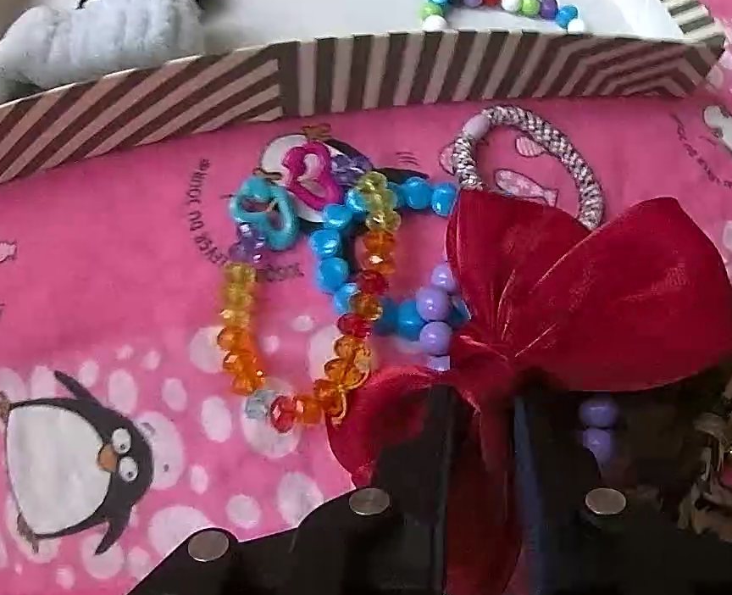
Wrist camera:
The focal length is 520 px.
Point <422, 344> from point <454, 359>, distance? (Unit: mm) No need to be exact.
~22 mm
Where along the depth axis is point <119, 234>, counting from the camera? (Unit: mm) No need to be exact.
~154 mm
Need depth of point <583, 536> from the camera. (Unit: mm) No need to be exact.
~67 mm
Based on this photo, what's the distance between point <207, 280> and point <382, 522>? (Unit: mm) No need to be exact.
~97 mm
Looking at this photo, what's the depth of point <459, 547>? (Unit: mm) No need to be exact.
~102 mm
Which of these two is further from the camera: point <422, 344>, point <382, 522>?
point <422, 344>
